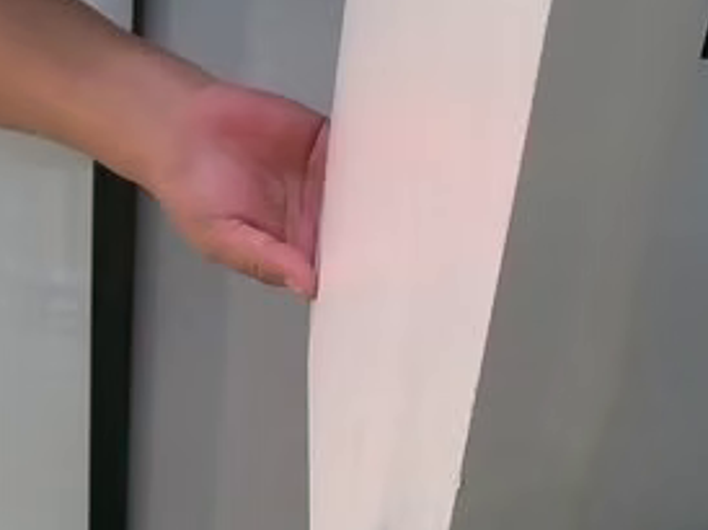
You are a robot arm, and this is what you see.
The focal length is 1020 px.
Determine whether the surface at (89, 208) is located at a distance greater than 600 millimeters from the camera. yes
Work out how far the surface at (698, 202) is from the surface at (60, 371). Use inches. 35.6 inches
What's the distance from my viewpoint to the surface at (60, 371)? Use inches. 53.8 inches
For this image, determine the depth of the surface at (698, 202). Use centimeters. 140.6 centimeters
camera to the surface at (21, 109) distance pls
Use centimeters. 53.6 centimeters
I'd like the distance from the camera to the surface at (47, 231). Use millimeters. 1304 millimeters
